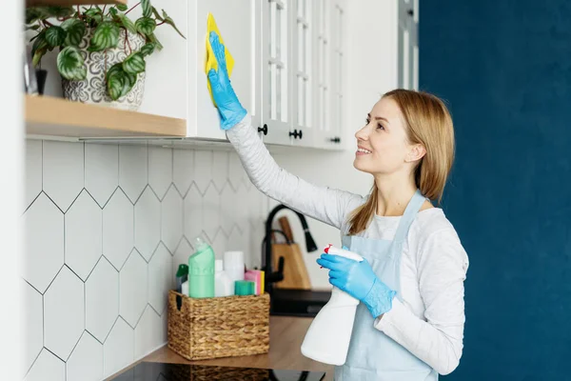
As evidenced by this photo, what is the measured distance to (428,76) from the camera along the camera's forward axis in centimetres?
399

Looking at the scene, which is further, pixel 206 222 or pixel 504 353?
pixel 504 353

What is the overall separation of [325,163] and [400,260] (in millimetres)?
1441

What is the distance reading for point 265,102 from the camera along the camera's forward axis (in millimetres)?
2055

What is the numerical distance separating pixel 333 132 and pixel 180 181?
30.7 inches

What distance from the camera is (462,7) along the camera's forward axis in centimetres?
393

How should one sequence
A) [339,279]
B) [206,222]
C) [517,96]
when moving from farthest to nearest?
[517,96], [206,222], [339,279]

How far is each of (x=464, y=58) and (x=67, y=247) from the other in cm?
273

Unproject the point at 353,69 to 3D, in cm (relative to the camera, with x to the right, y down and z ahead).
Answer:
(29, -52, 319)

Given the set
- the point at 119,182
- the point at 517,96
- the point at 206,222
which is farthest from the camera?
the point at 517,96

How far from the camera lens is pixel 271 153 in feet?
9.83

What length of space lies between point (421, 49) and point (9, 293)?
342 cm

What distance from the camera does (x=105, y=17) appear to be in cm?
143

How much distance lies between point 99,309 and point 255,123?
631mm

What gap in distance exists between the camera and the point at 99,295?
1.93 metres

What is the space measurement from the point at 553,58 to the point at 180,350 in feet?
8.35

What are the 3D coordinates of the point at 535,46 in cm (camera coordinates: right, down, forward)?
(127, -73, 377)

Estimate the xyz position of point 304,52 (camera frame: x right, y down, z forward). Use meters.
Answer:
(0.06, -0.47, 2.54)

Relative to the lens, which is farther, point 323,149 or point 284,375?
point 323,149

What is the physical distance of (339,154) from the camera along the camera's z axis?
3.18 metres

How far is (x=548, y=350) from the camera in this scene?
12.3ft

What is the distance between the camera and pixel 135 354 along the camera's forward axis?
213 cm

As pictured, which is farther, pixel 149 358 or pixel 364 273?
pixel 149 358
